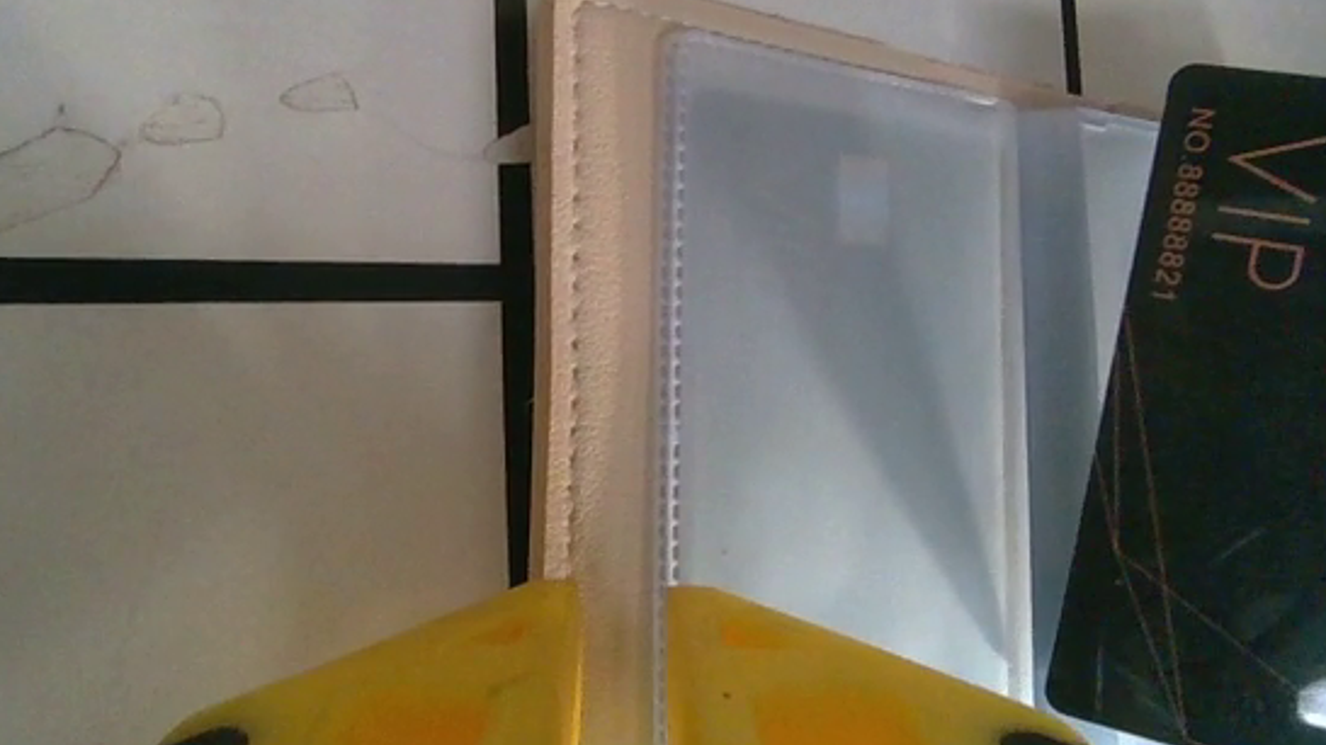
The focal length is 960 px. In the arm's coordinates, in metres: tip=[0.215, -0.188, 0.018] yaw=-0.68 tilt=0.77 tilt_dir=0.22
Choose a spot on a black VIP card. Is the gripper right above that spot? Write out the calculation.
Black VIP card: at (1254, 423)
Going straight down, the gripper lands at: (587, 619)
Gap right in the image: about 0.080 m
Gap up in the image: about 0.019 m
Image right, in the arm's axes = (cos(yaw), sin(yaw)) = (cos(-0.68), sin(-0.68)) = (0.778, -0.629)
Image up, in the arm's axes = (-sin(yaw), cos(yaw)) = (0.629, 0.778)
Move = gap right * image right + gap up * image up = 0.080 * (0.778, -0.629) + 0.019 * (0.629, 0.778) = (0.074, -0.036) m
Target = tip + move = (0.215, -0.188) + (0.074, -0.036) = (0.289, -0.224) m
Distance to move = sqrt(0.074^2 + (-0.036)^2) = 0.082 m
Lined up (within 0.02 m)? 0.082 >= 0.02, so no
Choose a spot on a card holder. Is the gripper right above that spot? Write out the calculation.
Card holder: at (807, 350)
Going straight down, the gripper lands at: (587, 619)
Gap right in the image: about 0.031 m
Gap up in the image: about 0.029 m
Image right, in the arm's axes = (cos(yaw), sin(yaw)) = (cos(-0.68), sin(-0.68)) = (0.778, -0.629)
Image up, in the arm's axes = (-sin(yaw), cos(yaw)) = (0.629, 0.778)
Move = gap right * image right + gap up * image up = 0.031 * (0.778, -0.629) + 0.029 * (0.629, 0.778) = (0.042, 0.003) m
Target = tip + move = (0.215, -0.188) + (0.042, 0.003) = (0.257, -0.185) m
Distance to move = sqrt(0.042^2 + 0.003^2) = 0.042 m
Lined up (within 0.02 m)? 0.042 >= 0.02, so no
